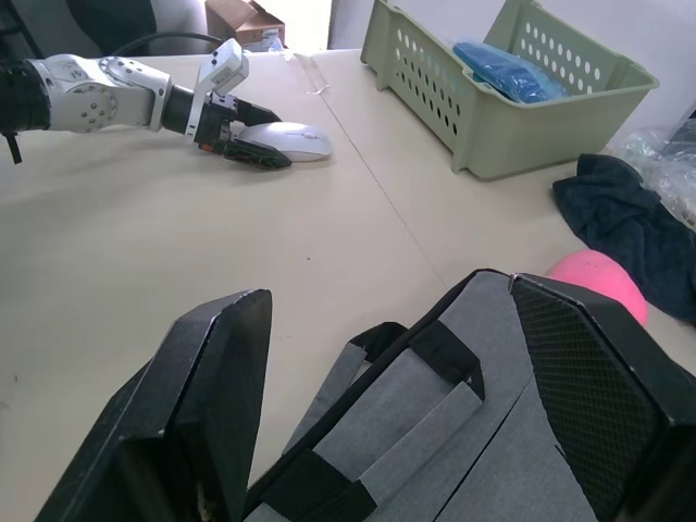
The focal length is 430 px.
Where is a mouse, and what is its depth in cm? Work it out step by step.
Pixel: (300, 141)
Edges: (241, 133), (331, 148)
Size in pixels = sqrt((331 - 241)^2 + (148 - 133)^2) = 91 px
Physical size ≈ 10.4 cm
Depth = focal length * physical size / size in pixels = 430 * 10.4 / 91 = 49.1 cm
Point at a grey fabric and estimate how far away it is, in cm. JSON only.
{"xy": [520, 481], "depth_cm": 25.8}
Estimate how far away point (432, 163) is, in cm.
53.8
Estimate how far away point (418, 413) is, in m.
0.27
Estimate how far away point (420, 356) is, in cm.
30.0
